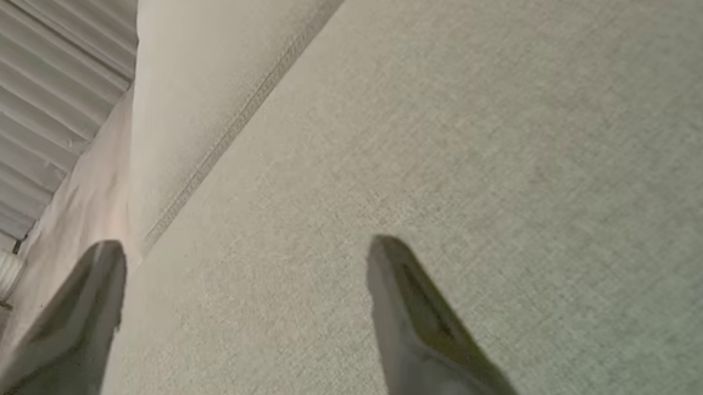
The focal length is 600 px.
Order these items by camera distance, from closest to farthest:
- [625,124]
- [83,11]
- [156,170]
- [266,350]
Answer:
[625,124], [266,350], [156,170], [83,11]

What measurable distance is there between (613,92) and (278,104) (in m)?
0.25

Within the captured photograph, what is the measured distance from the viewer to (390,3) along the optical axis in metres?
0.36

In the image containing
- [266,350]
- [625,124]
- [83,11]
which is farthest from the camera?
[83,11]

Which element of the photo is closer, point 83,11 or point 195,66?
point 195,66

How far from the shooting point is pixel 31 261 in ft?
10.50

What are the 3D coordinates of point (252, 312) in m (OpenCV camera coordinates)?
(-0.046, 0.054, 0.278)

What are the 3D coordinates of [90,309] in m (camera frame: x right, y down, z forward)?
(-0.039, 0.017, 0.084)

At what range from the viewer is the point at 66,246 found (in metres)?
2.67

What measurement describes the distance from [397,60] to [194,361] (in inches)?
7.17

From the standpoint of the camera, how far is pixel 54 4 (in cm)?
335.8

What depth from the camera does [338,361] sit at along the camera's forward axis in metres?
0.22

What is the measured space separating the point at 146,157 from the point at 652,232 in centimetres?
65.8

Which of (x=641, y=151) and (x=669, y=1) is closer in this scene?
(x=641, y=151)

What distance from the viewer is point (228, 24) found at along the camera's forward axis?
0.71 m

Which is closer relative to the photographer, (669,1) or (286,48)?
(669,1)

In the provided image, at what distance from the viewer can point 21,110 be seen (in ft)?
11.65

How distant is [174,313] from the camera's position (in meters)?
0.34

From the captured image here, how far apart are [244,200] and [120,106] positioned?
3.50m

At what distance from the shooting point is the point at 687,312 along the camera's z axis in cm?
15.7

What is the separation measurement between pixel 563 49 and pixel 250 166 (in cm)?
20.6

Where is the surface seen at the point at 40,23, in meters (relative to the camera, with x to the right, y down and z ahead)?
(-1.869, -1.062, 3.375)

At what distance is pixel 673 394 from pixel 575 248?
4.7 cm
